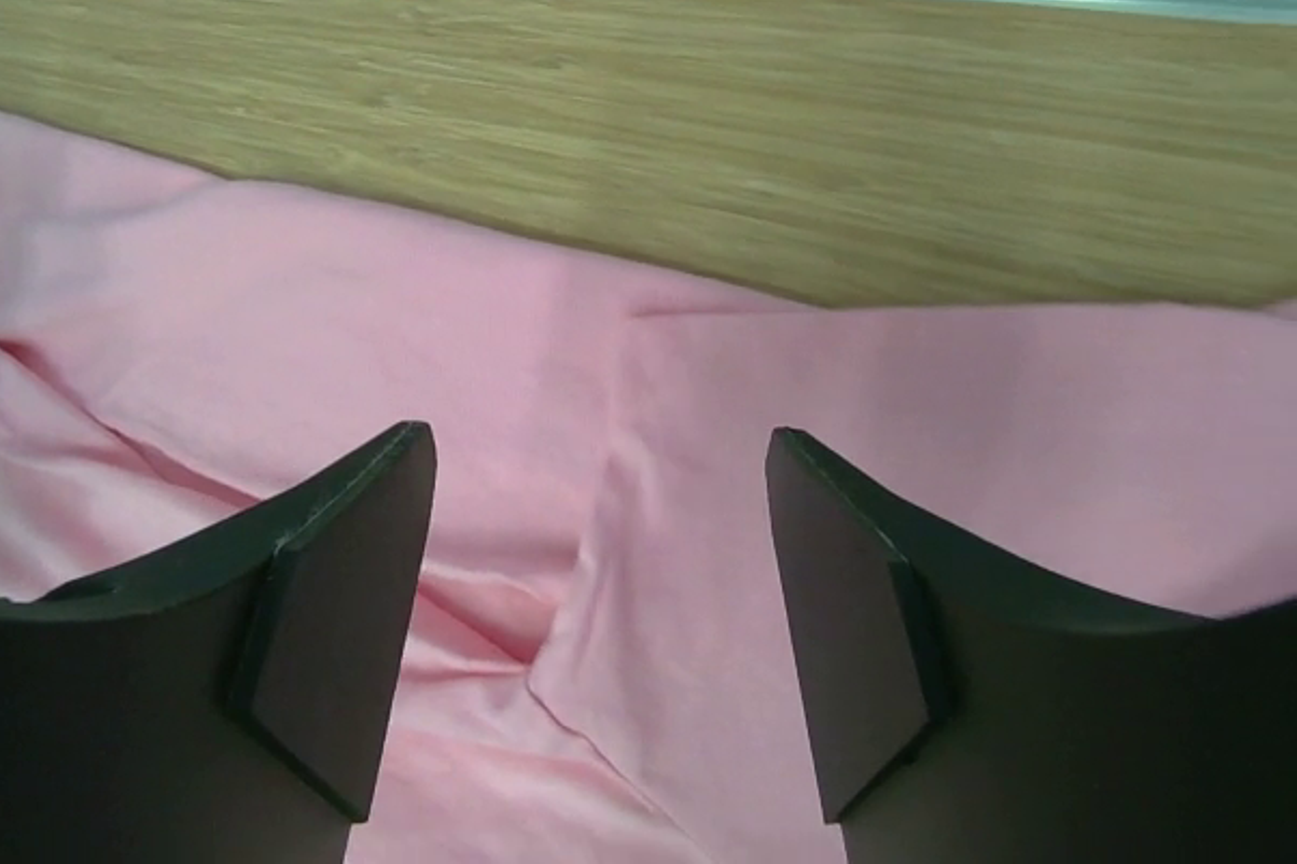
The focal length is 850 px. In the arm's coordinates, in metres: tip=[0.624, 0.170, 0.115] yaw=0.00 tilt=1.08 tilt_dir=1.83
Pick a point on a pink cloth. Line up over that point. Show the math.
Pink cloth: pixel (156, 337)
Going straight down, the gripper lands at: (742, 456)
Offset right in the image ~ -0.245 m
Offset up in the image ~ 0.049 m
Image right, in the arm's axes = (cos(yaw), sin(yaw)) = (cos(0.00), sin(0.00)) = (1.000, 0.000)
Image up, in the arm's axes = (-sin(yaw), cos(yaw)) = (0.000, 1.000)
Move = offset right * image right + offset up * image up = -0.245 * (1.000, 0.000) + 0.049 * (0.000, 1.000) = (-0.245, 0.049) m
Goal = tip + move = (0.624, 0.170) + (-0.245, 0.049) = (0.379, 0.219) m
Length of the move = sqrt((-0.245)**2 + 0.049**2) = 0.250 m
Lined up already (within 0.02 m)? 0.250 >= 0.02, so no
